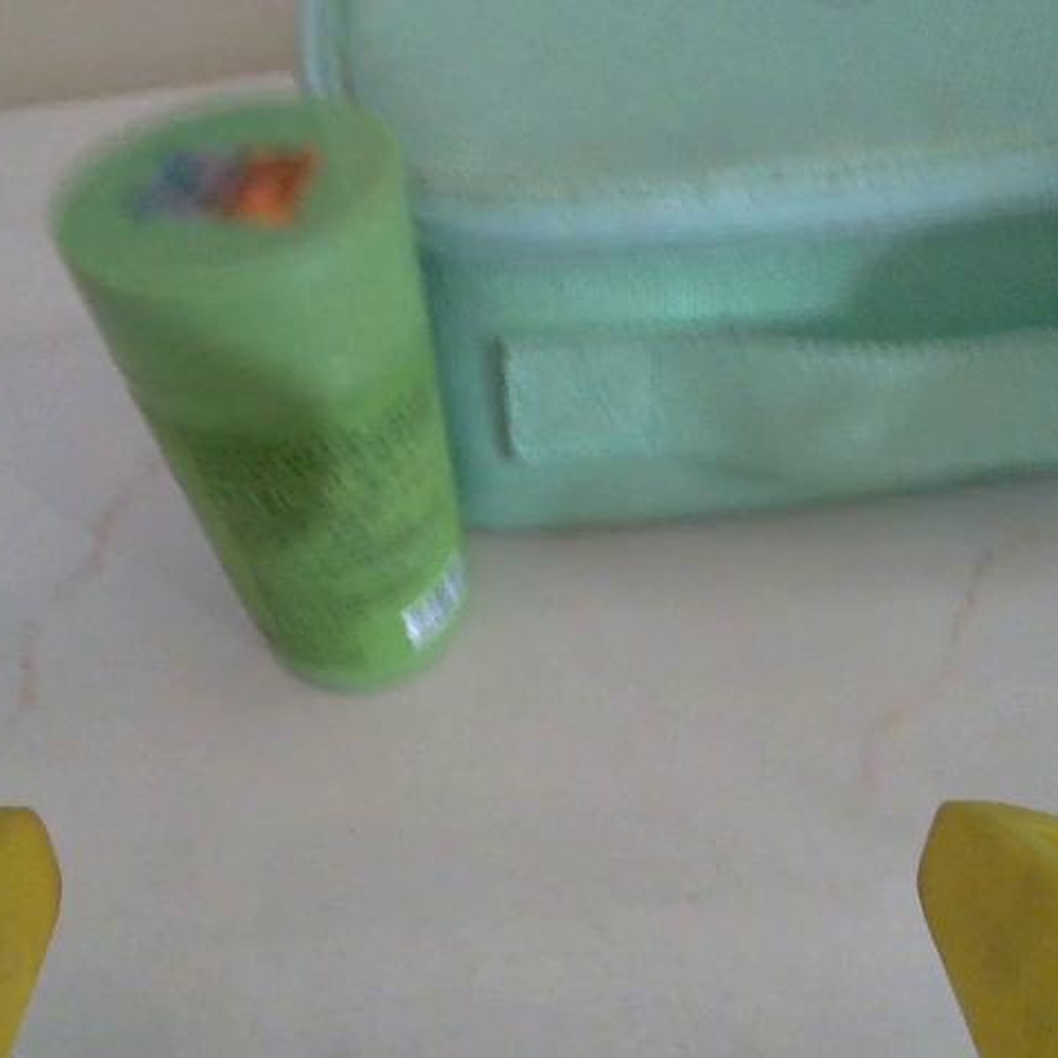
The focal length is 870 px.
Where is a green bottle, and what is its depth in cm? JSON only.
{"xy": [276, 397], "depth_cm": 12.1}
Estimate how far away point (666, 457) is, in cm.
18.2
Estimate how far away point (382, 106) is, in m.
0.162
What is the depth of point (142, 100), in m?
0.377
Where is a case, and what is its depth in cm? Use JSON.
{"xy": [801, 289], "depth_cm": 14.9}
